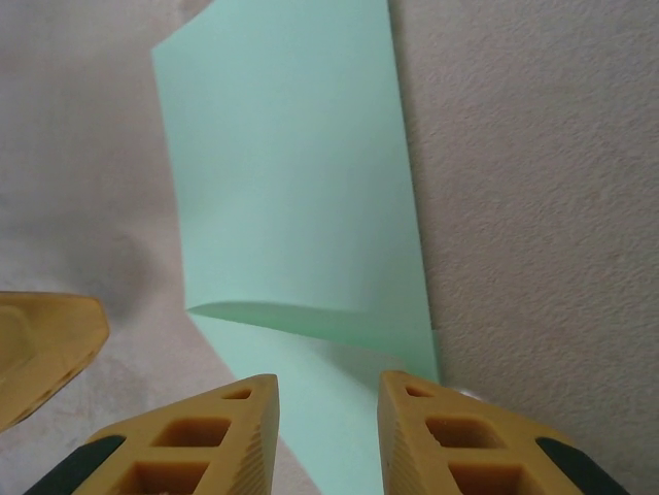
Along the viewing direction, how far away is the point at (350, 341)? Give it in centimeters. 11.6
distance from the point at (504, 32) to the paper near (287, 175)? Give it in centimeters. 6.5
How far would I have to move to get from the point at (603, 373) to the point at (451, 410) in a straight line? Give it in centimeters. 3.3
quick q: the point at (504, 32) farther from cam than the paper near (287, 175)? No.
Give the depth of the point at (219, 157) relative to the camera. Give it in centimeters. 13.7
